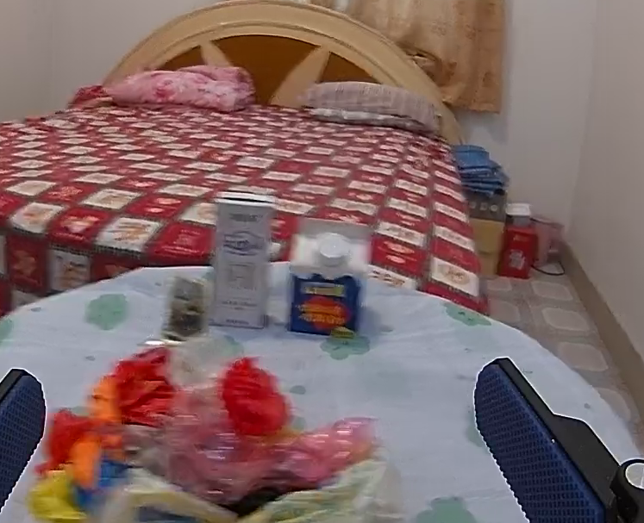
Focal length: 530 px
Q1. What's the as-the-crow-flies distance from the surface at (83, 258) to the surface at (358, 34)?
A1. 2103 mm

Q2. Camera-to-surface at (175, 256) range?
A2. 733 mm

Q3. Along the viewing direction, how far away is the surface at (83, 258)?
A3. 777 mm

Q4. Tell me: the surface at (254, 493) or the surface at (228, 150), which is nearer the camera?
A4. The surface at (254, 493)

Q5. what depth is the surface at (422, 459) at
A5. 372 mm

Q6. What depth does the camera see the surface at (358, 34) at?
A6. 2466 mm

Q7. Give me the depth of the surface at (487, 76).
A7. 2416 mm

